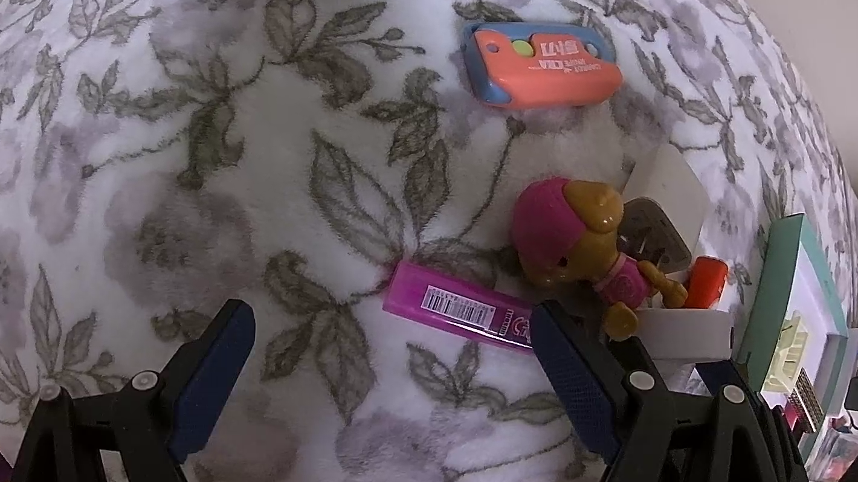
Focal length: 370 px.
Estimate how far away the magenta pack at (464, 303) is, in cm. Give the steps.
Physical size ~ 1.9 cm
Endpoints: (455, 333), (471, 283)
Size in the image = sqrt((471 - 455)**2 + (333 - 283)**2) = 52 px
Depth = focal length * physical size / size in the image = 370 * 1.9 / 52 = 13.5 cm
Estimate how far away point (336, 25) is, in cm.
15.3
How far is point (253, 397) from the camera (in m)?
0.121
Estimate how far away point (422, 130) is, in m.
0.147
